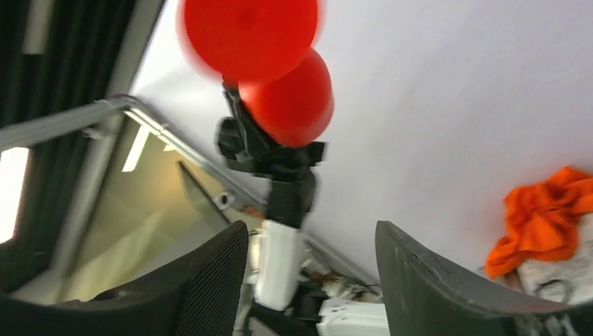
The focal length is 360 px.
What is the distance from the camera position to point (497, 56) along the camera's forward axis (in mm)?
631

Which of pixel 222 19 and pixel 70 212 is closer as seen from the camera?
pixel 222 19

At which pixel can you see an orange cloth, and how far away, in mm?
[562,216], 617 mm

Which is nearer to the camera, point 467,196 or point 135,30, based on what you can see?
point 467,196

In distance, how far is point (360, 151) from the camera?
788 mm

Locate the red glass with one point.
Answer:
[290, 94]

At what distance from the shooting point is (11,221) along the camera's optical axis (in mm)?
2862

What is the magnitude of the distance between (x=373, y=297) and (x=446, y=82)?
0.529m

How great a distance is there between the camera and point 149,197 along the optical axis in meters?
3.357

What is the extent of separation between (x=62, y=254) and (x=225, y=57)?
4.478 m

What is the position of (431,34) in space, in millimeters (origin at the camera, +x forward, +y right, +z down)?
(654, 248, -243)

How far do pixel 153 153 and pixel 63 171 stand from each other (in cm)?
71.5

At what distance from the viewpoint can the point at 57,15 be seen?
2.000 meters

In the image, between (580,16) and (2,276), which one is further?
(2,276)

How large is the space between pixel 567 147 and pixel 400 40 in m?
0.372

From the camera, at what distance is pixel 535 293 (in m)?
0.600

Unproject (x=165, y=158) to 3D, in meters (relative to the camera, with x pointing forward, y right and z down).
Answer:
(3.169, -1.128, -0.076)

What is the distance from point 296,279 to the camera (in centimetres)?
54.3

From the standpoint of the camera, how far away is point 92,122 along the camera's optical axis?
0.835 m
